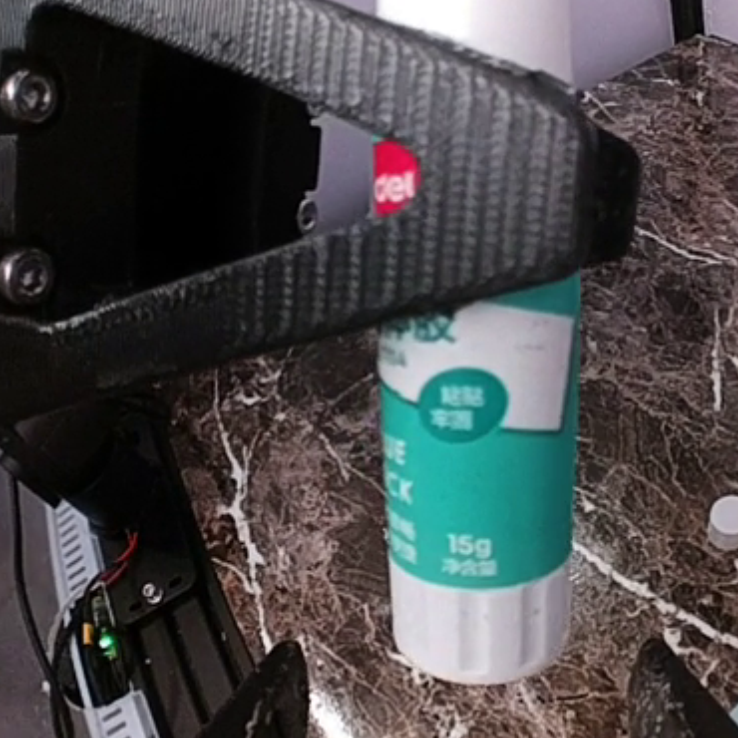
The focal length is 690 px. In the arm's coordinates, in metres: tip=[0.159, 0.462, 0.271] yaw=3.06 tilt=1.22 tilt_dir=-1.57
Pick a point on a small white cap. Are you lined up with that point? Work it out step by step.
Small white cap: pixel (731, 513)
Spot straight below the gripper: (468, 673)
Error right in the image ~ 0.089 m
Error up in the image ~ 0.135 m
Image right, in the arm's axes = (cos(yaw), sin(yaw)) = (cos(3.06), sin(3.06)) = (-0.997, 0.082)
Image up, in the arm's axes = (-sin(yaw), cos(yaw)) = (-0.082, -0.997)
Move = error right * image right + error up * image up = 0.089 * (-0.997, 0.082) + 0.135 * (-0.082, -0.997) = (-0.100, -0.127) m
Target = tip + move = (0.159, 0.462) + (-0.100, -0.127) = (0.059, 0.335) m
Distance to move = sqrt((-0.100)**2 + (-0.127)**2) = 0.162 m
Lined up (within 0.02 m)? 0.162 >= 0.02, so no
